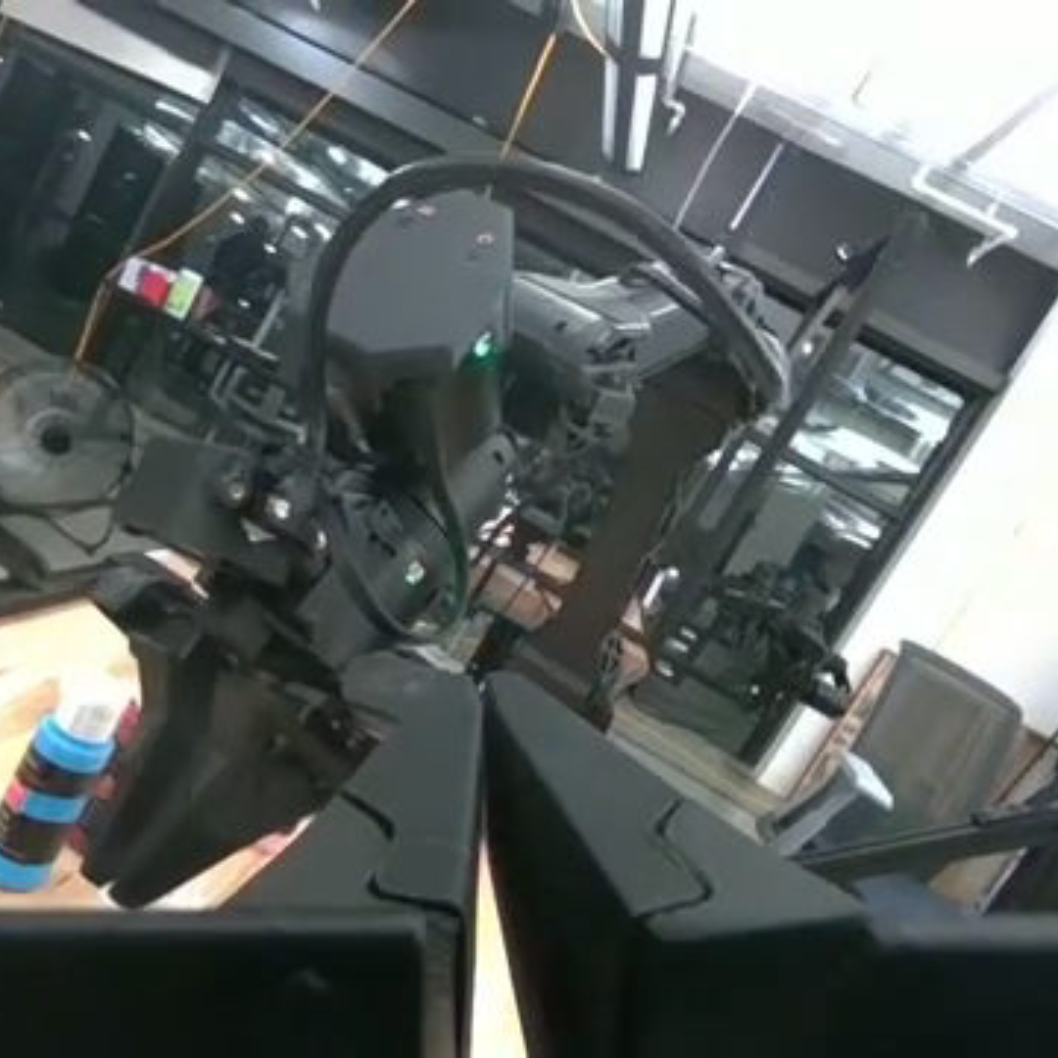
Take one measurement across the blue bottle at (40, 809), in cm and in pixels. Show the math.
Actual size ≈ 9.4 cm
Edges: (1, 889), (97, 697)
Size in the image = √((97 - 1)² + (889 - 697)²) = 215 px
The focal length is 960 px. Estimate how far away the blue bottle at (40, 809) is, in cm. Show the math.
Depth = focal length × actual size / size in the image = 960 × 9.4 / 215 = 42.0 cm
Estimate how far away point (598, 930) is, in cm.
6.7
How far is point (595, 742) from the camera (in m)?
0.09
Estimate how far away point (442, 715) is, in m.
0.09
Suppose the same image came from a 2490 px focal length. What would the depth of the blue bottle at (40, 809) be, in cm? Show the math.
Depth = focal length × actual size / size in the image = 2490 × 9.4 / 215 = 108.9 cm
